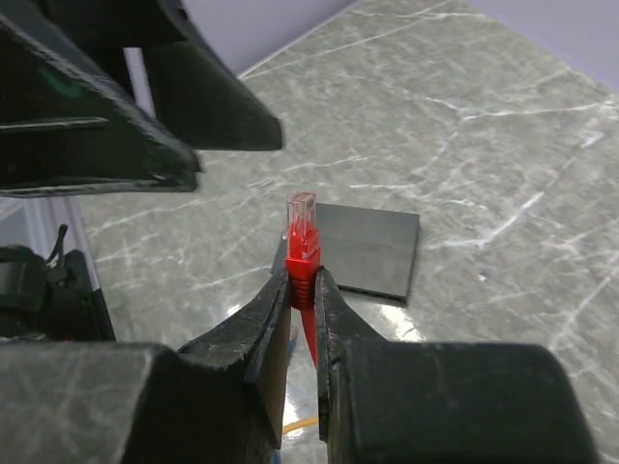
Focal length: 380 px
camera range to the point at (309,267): 135 mm
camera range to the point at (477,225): 441 mm
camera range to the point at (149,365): 34 mm
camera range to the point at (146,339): 479 mm
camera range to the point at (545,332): 376 mm
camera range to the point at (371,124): 544 mm
